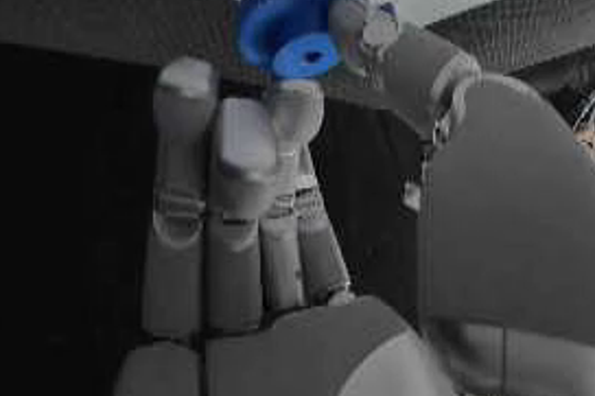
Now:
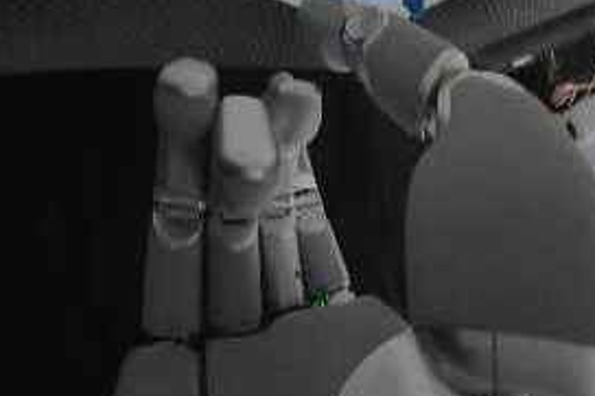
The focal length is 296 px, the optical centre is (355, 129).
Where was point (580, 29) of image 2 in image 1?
[558, 80]
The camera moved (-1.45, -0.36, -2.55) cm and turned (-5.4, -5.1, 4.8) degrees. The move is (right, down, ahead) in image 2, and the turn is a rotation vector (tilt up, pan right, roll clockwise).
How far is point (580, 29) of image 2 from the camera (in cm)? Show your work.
In image 1: (558, 80)
Lens distortion: too large to triangulate
Depth by eye ≈ 118.0 cm
